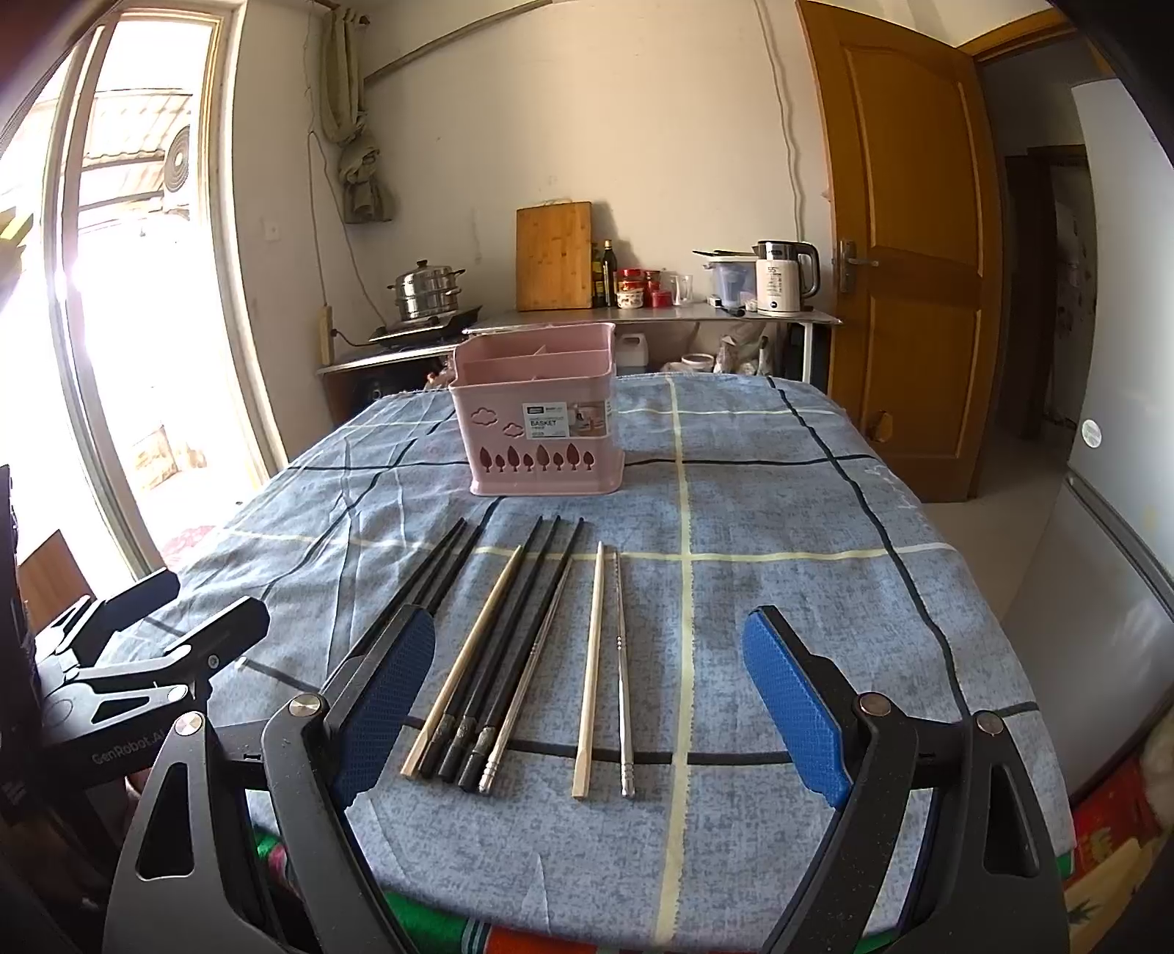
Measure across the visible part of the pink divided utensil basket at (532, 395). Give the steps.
Real size: about 13.9 cm
Edge pixels: (458, 419), (611, 407)
Size in pixels = sqrt((611 - 458)^2 + (419 - 407)^2) = 153 px
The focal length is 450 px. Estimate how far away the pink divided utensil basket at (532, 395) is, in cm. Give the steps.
Depth = focal length * real size / size in pixels = 450 * 13.9 / 153 = 40.9 cm
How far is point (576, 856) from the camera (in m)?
0.144
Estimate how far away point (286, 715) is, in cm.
6.3
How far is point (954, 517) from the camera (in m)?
1.360
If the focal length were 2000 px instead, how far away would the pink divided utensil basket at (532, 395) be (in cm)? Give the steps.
Depth = focal length * real size / size in pixels = 2000 * 13.9 / 153 = 181.7 cm
